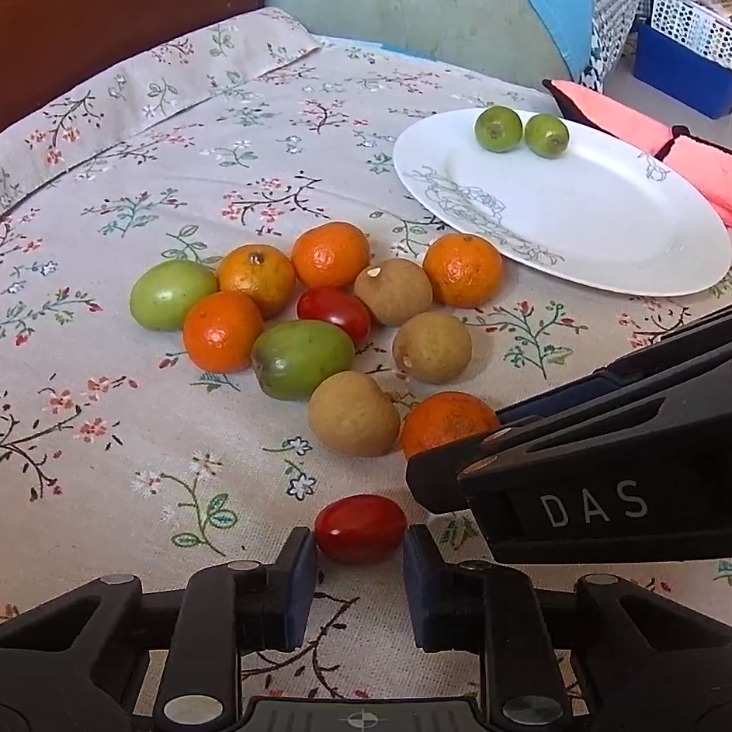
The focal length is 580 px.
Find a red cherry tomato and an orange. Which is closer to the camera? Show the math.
Red cherry tomato: at (357, 529), depth ≈ 16.0 cm
Orange: at (465, 269), depth ≈ 23.1 cm
Compare the depths: 16.0 < 23.1
Closer to the camera: red cherry tomato
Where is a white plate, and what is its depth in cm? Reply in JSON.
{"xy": [607, 216], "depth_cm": 30.5}
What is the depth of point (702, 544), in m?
0.067
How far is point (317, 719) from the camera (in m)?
0.060
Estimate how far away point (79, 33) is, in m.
0.304
